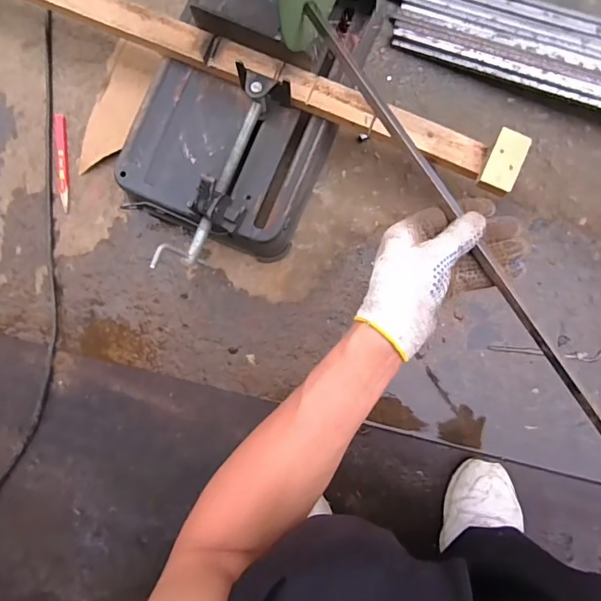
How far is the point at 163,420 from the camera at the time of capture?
66.9 centimetres

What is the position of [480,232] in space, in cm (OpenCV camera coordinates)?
(15.4, -5.8, 38.2)

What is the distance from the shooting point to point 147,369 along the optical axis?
0.685 meters

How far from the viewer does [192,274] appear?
697 mm

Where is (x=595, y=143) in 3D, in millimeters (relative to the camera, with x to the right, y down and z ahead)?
(466, -248, 697)

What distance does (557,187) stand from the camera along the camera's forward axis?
69.5 centimetres

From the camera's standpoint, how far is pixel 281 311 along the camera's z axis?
69.0 centimetres

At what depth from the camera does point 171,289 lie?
0.696 m

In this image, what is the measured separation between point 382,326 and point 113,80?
0.608m

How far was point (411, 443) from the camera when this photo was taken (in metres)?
0.664

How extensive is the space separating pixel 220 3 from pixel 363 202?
0.345m

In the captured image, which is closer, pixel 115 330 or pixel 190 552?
pixel 190 552

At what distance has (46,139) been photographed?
0.713m

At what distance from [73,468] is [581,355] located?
77.1 cm

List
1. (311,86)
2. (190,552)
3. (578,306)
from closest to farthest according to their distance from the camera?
(190,552), (311,86), (578,306)

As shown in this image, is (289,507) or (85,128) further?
(85,128)

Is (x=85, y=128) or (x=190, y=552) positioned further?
(x=85, y=128)

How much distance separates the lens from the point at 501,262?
39.8cm

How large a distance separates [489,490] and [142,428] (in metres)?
0.501

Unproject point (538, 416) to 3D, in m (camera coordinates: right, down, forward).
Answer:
(0.361, 0.176, 0.672)

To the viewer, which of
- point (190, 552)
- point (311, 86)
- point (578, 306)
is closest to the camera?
point (190, 552)

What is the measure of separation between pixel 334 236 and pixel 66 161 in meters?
0.426

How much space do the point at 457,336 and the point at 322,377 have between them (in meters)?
0.382
